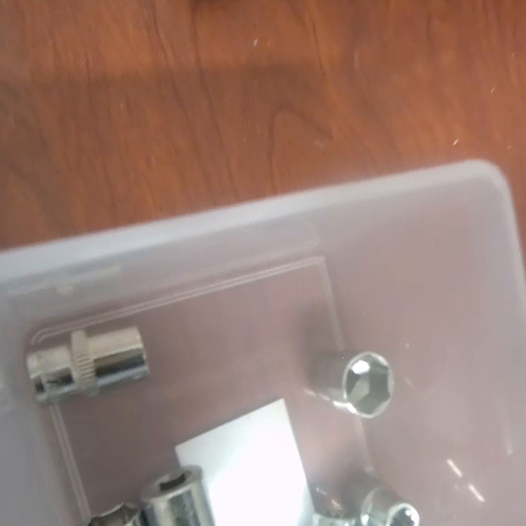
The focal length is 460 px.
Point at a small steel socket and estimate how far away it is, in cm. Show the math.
Pixel: (87, 365)
Edge pixels: (76, 331), (97, 392)
Size in pixels = √((97 − 76)² + (392 − 331)²) = 65 px
True size ≈ 1.6 cm
Distance from the camera = focal length × true size ÷ size in pixels = 460 × 1.6 ÷ 65 = 11.3 cm
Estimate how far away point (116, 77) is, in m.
0.13
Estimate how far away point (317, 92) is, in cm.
15.9
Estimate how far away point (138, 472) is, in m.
0.13
